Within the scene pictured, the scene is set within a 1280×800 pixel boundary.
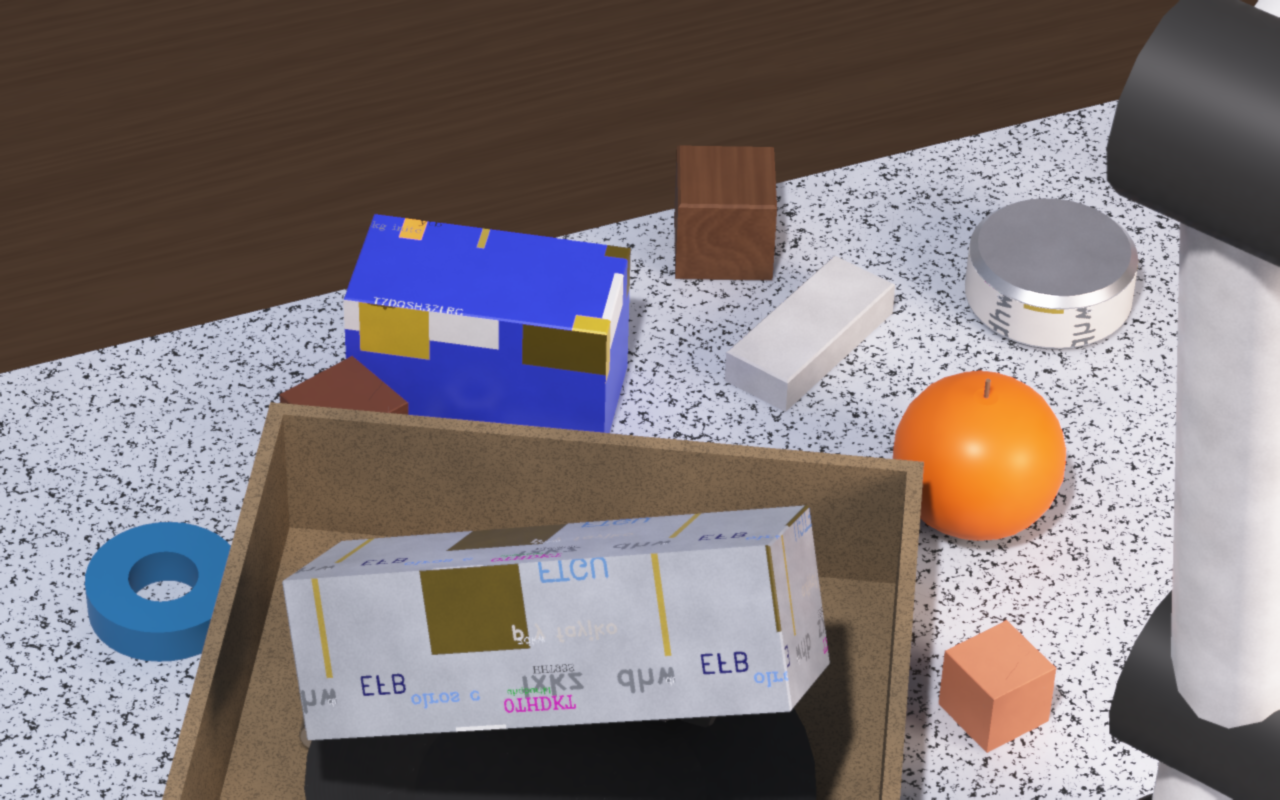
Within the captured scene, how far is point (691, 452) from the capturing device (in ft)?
5.377

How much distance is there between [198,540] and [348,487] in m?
0.073

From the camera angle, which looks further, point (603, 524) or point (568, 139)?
point (568, 139)

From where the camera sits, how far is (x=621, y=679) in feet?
4.800

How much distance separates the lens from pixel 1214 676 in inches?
54.70

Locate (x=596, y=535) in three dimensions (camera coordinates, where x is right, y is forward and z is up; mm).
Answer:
(-18, 1499, -56)

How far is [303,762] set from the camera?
1590mm

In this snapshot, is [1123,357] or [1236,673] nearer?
[1236,673]

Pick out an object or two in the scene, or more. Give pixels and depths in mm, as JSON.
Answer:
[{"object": "can", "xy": [1051, 273], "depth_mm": 1800}, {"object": "box", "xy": [559, 624], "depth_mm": 1465}]

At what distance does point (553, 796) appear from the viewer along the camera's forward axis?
5.150ft

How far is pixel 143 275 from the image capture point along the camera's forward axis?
3026 mm

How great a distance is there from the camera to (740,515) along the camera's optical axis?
1.499 m

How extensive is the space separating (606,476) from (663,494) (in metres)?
0.028

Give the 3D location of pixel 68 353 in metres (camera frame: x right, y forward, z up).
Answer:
(-0.467, 2.952, 0.038)

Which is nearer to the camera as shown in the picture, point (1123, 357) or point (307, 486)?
point (307, 486)

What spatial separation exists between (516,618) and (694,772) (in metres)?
0.153

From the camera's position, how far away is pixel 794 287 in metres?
1.841

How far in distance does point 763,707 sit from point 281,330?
453 millimetres
